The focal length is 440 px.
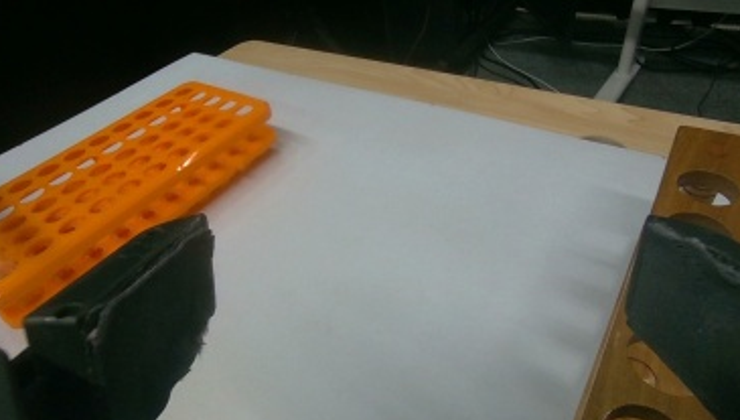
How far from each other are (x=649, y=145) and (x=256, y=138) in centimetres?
33.8

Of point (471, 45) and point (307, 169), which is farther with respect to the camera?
point (471, 45)

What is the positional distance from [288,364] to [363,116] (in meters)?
0.259

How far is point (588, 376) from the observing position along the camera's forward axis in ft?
0.710

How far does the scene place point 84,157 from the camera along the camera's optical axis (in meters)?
0.362

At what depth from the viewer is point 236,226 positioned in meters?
0.343

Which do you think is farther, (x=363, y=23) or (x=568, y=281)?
(x=363, y=23)

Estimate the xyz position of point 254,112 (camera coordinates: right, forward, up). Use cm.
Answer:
(-9.8, 37.3, 8.2)

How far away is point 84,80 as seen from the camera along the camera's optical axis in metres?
1.030

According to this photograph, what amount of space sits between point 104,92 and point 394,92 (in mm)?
908

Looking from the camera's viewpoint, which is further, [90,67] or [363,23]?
[363,23]

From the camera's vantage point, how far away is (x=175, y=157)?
350 millimetres

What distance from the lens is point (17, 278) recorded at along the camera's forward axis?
0.875ft

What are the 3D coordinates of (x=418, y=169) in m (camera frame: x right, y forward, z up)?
(0.040, 0.359, 0.033)

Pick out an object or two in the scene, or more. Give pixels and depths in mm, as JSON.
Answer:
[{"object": "orange rack", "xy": [118, 183], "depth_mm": 324}, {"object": "wooden rack", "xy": [708, 179], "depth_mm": 190}]

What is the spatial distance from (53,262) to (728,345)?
33.0cm

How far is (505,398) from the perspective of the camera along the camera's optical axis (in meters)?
0.216

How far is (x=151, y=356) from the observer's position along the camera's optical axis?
6.8 cm
